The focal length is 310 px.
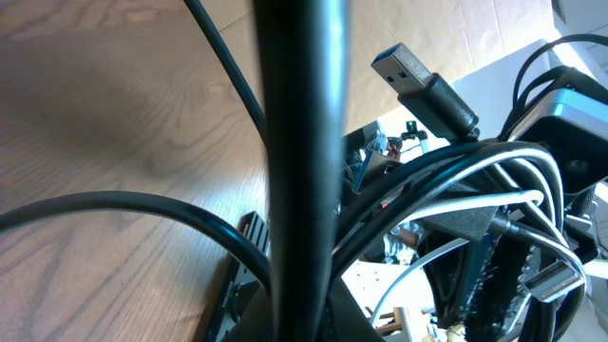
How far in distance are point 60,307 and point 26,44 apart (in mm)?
284

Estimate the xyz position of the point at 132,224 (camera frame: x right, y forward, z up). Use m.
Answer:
(-0.207, 0.365, -0.064)

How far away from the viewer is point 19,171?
0.280 meters

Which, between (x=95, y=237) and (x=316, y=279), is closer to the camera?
(x=316, y=279)

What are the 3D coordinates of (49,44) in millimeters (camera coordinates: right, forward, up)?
(-306, 363, 151)

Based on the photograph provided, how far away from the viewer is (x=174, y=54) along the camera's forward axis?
612 millimetres

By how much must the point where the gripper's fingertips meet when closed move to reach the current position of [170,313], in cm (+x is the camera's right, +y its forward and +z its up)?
(-16.0, 26.8, -13.6)

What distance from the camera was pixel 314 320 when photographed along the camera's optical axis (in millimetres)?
67

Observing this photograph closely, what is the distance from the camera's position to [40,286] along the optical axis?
0.259 m

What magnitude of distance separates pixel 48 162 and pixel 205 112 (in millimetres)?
347

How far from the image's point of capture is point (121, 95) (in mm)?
435

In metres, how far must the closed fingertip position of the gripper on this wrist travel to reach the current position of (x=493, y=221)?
0.123

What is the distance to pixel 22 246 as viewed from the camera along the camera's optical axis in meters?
0.259

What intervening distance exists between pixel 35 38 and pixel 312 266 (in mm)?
457

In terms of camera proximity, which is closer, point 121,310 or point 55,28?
point 121,310

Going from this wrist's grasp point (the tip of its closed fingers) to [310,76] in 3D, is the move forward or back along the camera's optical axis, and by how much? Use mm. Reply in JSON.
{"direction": "back", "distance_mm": 47}

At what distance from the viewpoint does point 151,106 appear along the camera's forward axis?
0.484m

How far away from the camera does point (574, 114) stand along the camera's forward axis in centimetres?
14.4

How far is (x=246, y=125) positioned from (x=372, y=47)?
0.377m

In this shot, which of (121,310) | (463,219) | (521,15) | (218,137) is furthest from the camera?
(521,15)

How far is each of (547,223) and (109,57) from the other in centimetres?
53.7

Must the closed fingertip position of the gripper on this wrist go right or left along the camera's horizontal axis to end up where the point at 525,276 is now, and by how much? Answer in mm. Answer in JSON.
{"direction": "right", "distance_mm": 126}

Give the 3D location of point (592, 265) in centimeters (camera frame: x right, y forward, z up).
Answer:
(16.7, 17.9, -5.5)

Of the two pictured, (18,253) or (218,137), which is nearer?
(18,253)

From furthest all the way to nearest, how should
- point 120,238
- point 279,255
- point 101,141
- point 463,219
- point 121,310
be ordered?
point 101,141
point 120,238
point 121,310
point 463,219
point 279,255

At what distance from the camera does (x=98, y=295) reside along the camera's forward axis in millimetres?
298

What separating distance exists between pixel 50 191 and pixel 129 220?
8.7 cm
